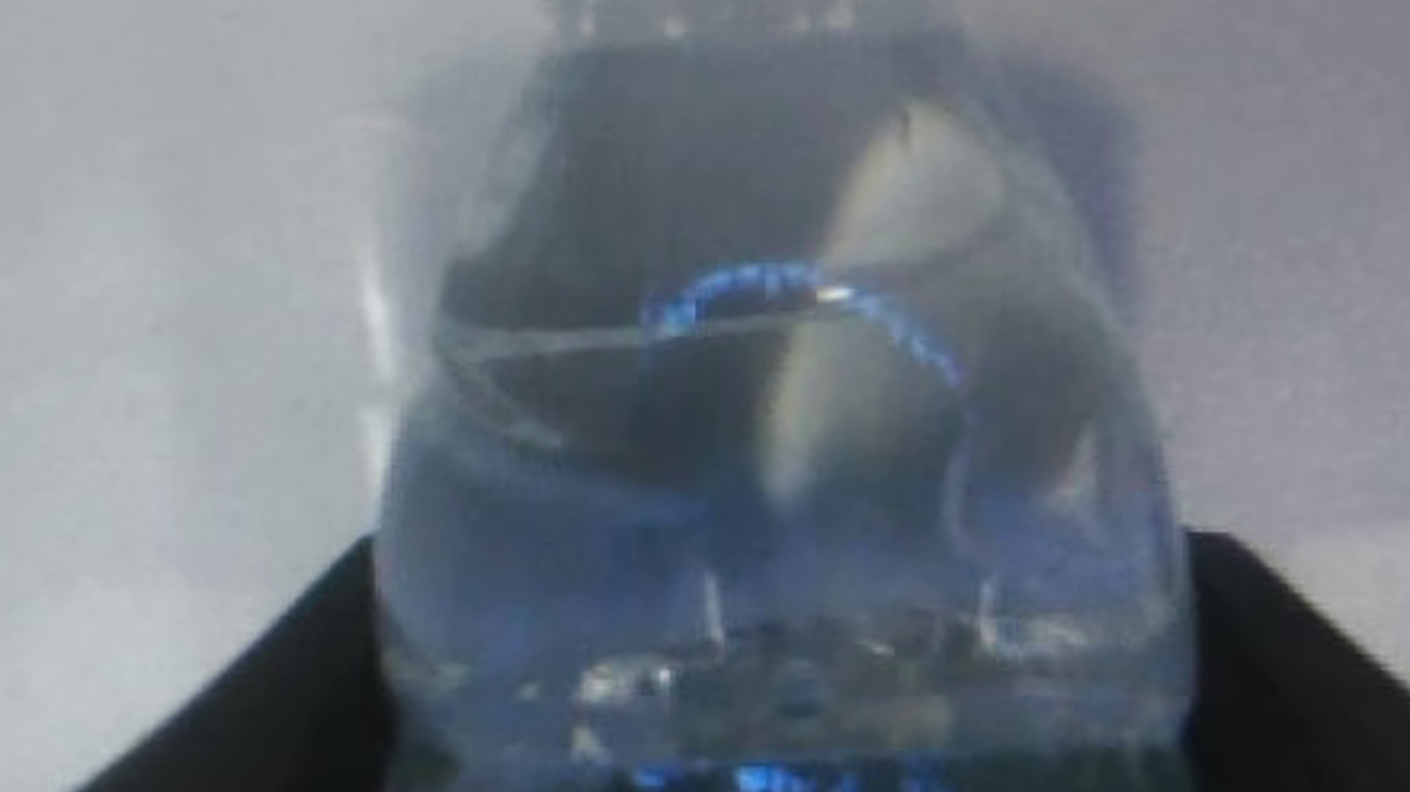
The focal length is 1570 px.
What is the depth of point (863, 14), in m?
0.13
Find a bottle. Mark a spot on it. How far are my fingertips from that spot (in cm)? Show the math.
Where the fingertips would meet: pixel (796, 648), depth ≈ 12.0 cm
Bottle: pixel (783, 556), depth ≈ 9.1 cm
Ahead = object depth - fingertip depth = 9.1 - 12.0 = -2.9 cm
Right of the fingertips ≈ -0.1 cm
Down from the fingertips ≈ -1.3 cm
Distance = √(ahead² + right² + down²) = √((-2.9)² + (-0.1)² + (-1.3)²) = 3.2 cm
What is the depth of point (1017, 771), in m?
0.09
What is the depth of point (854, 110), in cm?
12.8
